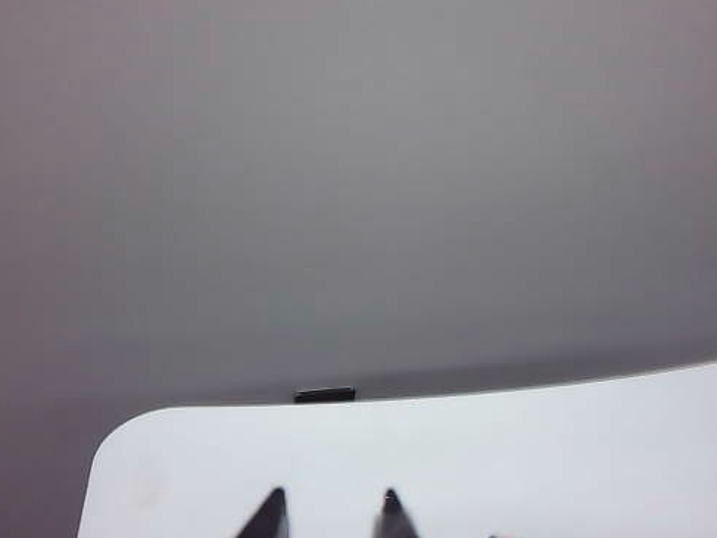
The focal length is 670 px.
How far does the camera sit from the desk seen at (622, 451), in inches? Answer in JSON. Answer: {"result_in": 19.3}
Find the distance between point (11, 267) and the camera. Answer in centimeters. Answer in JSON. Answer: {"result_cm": 77.8}
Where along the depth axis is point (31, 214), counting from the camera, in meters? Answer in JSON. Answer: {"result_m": 0.748}
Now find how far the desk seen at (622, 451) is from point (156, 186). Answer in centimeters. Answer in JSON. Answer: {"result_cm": 54.3}
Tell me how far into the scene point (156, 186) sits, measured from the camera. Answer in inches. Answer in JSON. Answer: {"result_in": 29.6}
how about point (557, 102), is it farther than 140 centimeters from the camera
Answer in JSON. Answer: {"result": false}
